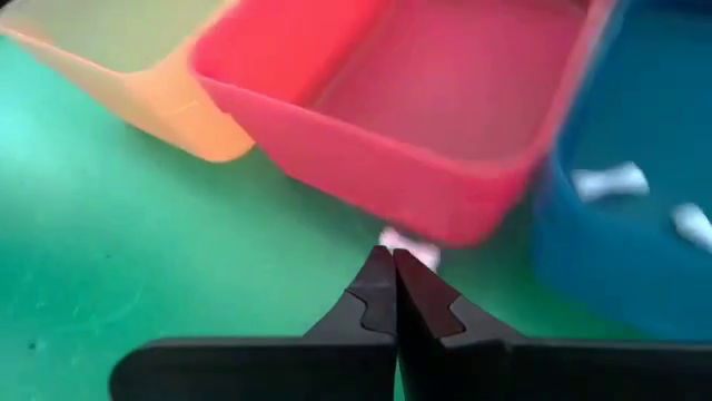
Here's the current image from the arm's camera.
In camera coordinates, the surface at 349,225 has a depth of 164 mm.
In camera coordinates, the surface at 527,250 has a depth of 144 mm.
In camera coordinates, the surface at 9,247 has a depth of 196 mm.
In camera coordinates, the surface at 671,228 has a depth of 137 mm.
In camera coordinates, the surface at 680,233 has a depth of 135 mm.
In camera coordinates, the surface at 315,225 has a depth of 168 mm.
